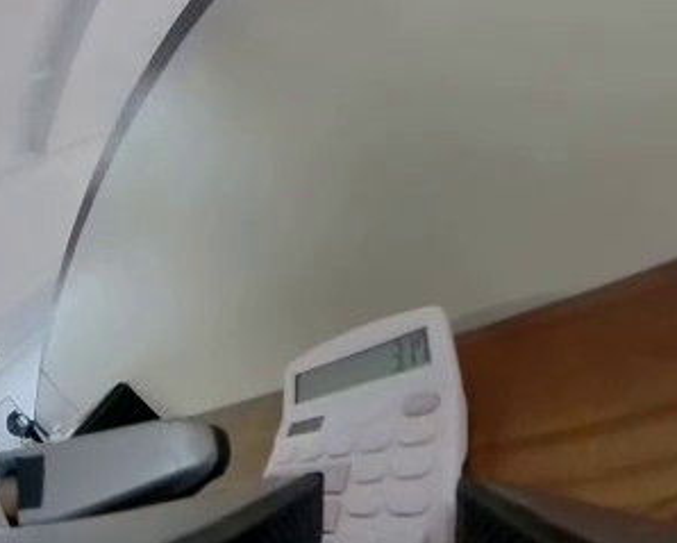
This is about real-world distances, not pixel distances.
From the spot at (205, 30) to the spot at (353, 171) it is 120 millimeters.
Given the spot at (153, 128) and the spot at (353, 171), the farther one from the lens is the spot at (153, 128).
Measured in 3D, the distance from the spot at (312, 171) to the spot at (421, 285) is 93 millimeters.
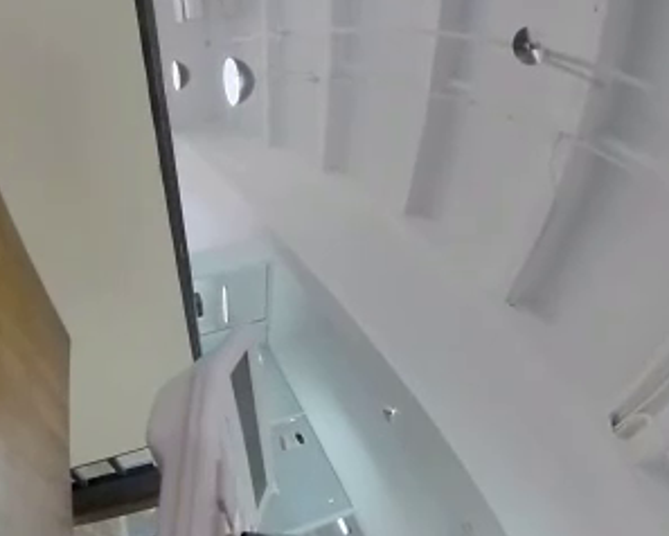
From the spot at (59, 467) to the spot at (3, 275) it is 276 millimeters.
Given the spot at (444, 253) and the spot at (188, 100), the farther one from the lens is the spot at (188, 100).
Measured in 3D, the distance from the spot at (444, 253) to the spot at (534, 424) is 1638 millimeters.
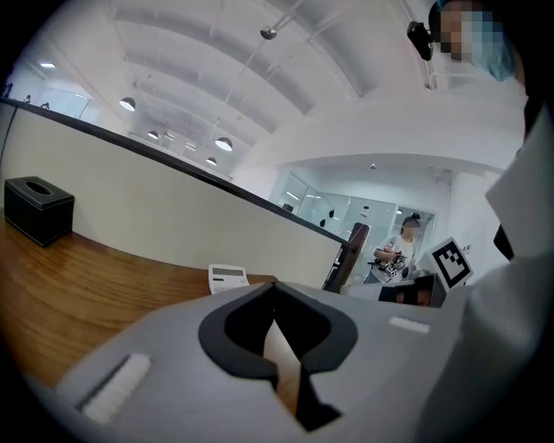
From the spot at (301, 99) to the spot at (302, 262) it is 3215 millimeters.
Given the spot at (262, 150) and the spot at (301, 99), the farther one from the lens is the spot at (262, 150).
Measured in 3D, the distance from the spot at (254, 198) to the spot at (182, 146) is 5907 millimeters.
